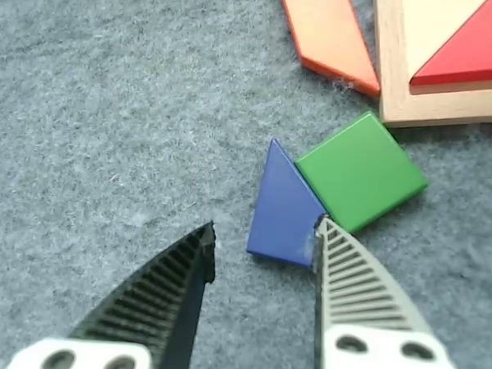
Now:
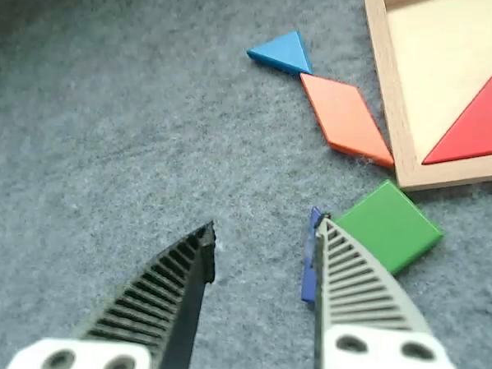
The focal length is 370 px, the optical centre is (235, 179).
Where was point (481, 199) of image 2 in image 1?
[477, 143]
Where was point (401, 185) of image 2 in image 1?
[385, 119]
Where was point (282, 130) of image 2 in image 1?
[242, 37]
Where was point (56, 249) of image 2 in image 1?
out of view
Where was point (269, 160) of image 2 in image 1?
[221, 75]
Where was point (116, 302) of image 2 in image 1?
on the gripper
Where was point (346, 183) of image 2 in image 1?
[316, 112]
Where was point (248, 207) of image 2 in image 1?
[190, 133]
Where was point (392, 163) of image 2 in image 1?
[378, 90]
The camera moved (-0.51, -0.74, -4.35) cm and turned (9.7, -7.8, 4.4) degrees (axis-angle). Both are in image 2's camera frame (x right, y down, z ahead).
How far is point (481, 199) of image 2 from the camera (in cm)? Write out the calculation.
Same point in image 1: (477, 143)
Lens distortion: small
With the camera's turn undone = (477, 143) rotated by (-9.7, 7.8, -4.4) degrees = (553, 183)
Parallax in x = 553 − 481 = 72 px
Pixels from centre = 553 − 235 = 318 px
Depth = (focal length × move right − pixels from centre × move ahead) / parallax = (370 × (-0.51) − 318 × (-4.35)) / 72 = (-188.7 − (-1383.3)) / 72 = 1194.6 / 72 = 16.6 cm
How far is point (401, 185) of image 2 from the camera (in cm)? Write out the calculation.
Same point in image 1: (385, 119)
Lens distortion: small
With the camera's turn undone = (385, 119) rotated by (-9.7, 7.8, -4.4) degrees = (441, 166)
Parallax in x = 441 − 401 = 40 px
Pixels from centre = 441 − 235 = 206 px
Depth = (focal length × move right − pixels from centre × move ahead) / parallax = (370 × (-0.51) − 206 × (-4.35)) / 40 = (-188.7 − (-896.1)) / 40 = 707.4 / 40 = 17.7 cm
